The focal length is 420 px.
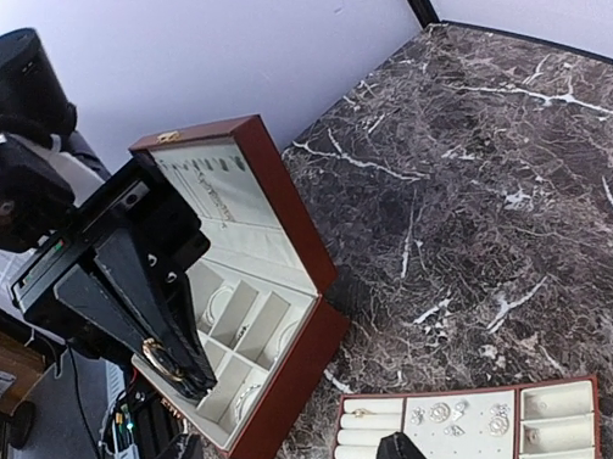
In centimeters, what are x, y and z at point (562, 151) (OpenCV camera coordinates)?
(27.1, -8.3, 38.1)

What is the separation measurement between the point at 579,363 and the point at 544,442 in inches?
2.79

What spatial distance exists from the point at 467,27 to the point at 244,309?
58.2 centimetres

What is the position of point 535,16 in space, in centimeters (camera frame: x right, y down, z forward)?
(33.8, -31.3, 49.7)

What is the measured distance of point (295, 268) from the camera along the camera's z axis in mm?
416

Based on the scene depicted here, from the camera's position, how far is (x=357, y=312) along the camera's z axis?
41.9cm

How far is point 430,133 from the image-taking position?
1.692 ft

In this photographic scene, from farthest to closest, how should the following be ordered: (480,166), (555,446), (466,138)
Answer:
1. (466,138)
2. (480,166)
3. (555,446)

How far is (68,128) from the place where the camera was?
209 millimetres

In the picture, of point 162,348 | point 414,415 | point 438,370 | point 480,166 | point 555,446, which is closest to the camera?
point 162,348

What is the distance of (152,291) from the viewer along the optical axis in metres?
0.17

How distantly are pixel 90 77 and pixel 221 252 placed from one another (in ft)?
1.16

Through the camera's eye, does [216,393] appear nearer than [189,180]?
Yes

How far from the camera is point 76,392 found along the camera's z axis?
626 millimetres

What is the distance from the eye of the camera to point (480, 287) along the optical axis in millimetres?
356

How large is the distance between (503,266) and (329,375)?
7.73 inches

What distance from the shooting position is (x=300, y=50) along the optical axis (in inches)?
26.84

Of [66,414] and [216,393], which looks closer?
[216,393]

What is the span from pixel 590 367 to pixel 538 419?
62mm

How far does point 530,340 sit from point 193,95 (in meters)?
0.59

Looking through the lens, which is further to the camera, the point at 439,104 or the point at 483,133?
the point at 439,104

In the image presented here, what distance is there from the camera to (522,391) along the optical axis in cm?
26.3

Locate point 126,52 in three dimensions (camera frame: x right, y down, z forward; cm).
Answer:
(-27.5, -27.5, 56.5)
